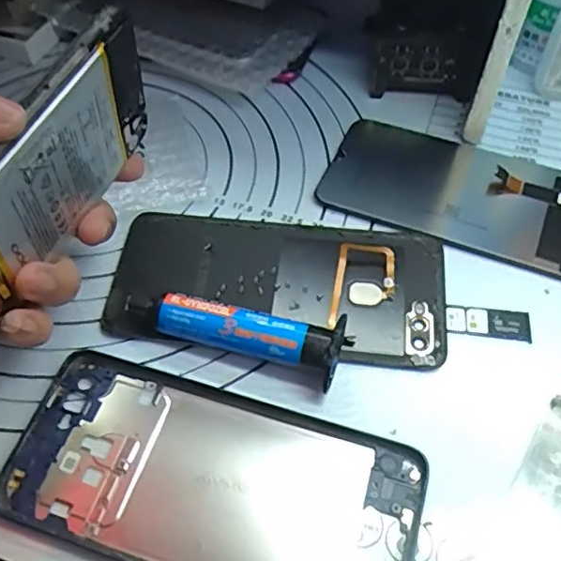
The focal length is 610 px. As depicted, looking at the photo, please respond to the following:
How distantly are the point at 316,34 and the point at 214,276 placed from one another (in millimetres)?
182

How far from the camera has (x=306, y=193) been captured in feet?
1.037

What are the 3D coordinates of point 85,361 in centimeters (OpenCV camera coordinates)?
(-8.4, 3.5, 25.6)

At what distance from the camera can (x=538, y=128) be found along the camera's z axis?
350 millimetres

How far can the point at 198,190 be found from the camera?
310mm

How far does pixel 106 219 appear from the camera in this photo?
0.857 ft

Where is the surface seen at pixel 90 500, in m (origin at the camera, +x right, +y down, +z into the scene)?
(-0.072, 0.084, 0.222)

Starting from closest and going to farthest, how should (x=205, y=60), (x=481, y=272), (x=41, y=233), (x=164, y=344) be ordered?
(x=41, y=233) → (x=164, y=344) → (x=481, y=272) → (x=205, y=60)

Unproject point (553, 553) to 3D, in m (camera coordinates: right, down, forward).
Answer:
(0.097, 0.098, 0.217)

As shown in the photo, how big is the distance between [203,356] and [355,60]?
0.233 metres

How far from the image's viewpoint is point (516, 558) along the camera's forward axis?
0.710 ft

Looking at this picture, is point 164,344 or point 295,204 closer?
point 164,344

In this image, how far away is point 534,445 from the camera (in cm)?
24.0

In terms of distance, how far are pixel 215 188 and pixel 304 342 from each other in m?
0.111

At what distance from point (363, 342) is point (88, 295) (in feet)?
0.420

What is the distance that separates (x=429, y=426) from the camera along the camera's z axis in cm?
24.4

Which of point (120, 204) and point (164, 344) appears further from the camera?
point (120, 204)

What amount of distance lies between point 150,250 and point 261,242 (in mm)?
54

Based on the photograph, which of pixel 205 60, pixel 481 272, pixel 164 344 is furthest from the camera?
pixel 205 60

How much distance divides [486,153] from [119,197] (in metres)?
0.197

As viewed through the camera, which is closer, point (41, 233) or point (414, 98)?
point (41, 233)

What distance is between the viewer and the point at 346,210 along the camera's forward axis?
0.314 m

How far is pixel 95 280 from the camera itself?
0.284 metres
